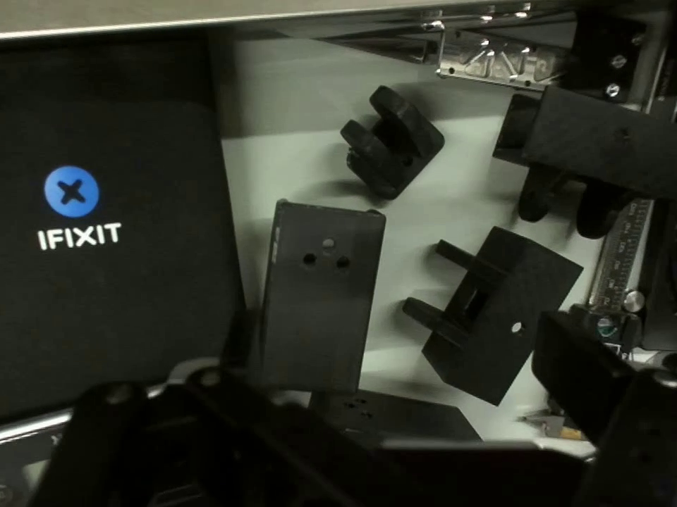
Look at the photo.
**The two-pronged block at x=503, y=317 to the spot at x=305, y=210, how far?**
10.6 centimetres

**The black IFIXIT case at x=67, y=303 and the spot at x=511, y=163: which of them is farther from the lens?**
the spot at x=511, y=163

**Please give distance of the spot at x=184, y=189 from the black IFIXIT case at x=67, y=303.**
7.3 centimetres

